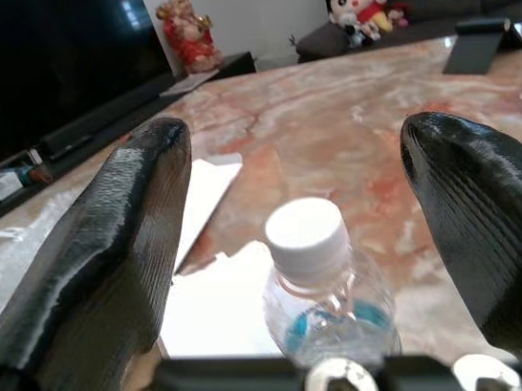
the white cap, width
Use a full sentence.
Answer:
The estimated width of the white cap is 0.028 m.
How far does the camera sit from the white cap? Use a full sentence.
Answer:
From the look of it, the white cap is 0.135 m from the camera.
